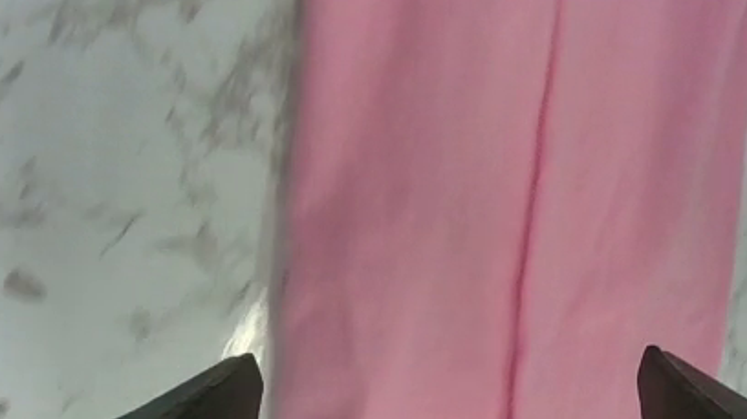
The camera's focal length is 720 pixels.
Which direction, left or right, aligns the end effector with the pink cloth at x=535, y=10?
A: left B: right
B
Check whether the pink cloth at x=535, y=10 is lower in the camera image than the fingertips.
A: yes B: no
B
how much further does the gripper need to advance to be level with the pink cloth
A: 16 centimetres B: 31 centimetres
A
